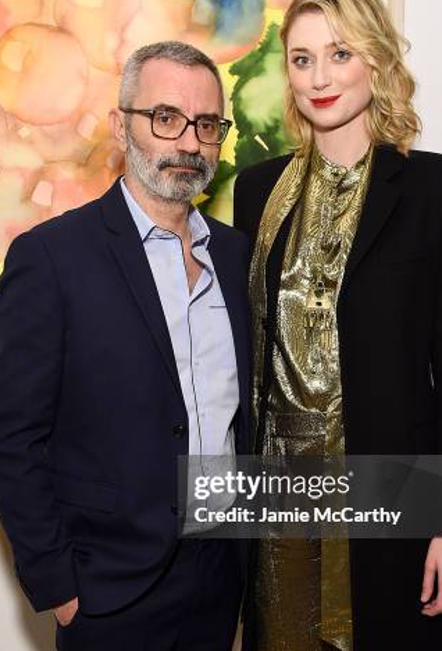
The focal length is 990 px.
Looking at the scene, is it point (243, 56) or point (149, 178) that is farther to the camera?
point (243, 56)

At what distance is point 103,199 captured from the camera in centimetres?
215

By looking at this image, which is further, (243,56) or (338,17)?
(243,56)

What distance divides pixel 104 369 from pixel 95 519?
12.2 inches

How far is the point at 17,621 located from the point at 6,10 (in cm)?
159

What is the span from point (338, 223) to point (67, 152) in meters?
0.77

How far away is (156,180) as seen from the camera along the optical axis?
6.87ft

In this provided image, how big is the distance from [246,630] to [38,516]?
647 mm

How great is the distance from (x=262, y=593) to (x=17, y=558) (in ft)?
1.99

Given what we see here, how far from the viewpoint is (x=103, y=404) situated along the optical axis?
2.02m

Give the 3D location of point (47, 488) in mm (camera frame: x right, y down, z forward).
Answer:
(-349, 329, 1999)

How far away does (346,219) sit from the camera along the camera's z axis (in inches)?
88.0

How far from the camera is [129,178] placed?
2.17m

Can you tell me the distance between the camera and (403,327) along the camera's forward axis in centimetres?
217

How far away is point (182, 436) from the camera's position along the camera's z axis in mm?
2056

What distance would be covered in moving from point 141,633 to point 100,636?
8 cm

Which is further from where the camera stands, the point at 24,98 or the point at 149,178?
the point at 24,98

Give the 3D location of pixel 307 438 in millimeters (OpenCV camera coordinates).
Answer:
(193, 251, 2198)

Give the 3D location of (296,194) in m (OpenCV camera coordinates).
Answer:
(0.18, -0.31, 2.33)

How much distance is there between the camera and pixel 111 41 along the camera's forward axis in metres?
2.57

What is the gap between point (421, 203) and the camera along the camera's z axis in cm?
220
